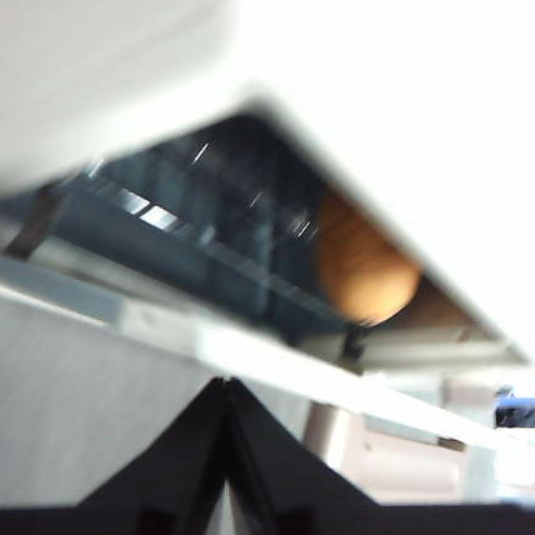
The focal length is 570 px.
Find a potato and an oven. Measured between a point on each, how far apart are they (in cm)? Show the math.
Potato: at (360, 261), depth ≈ 29.1 cm
Oven: at (39, 94), depth ≈ 13.2 cm
Offset in the image plane ≈ 11.8 cm
Depth offset = 29.1 - 13.2 = 15.9 cm
Straight-line distance = sqrt(offset in the image plane^2 + depth offset^2) = sqrt(11.8^2 + 15.9^2) = 19.8 cm
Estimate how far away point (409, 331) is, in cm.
34.9
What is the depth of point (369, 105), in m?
0.140
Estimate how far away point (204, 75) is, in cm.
10.7
